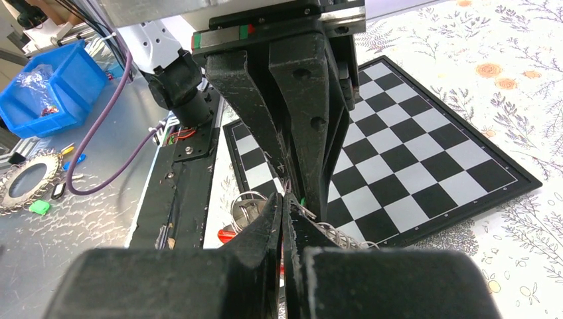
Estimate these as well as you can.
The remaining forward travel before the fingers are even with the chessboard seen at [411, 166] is 145 millimetres.
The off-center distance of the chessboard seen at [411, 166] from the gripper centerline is 160 millimetres right.
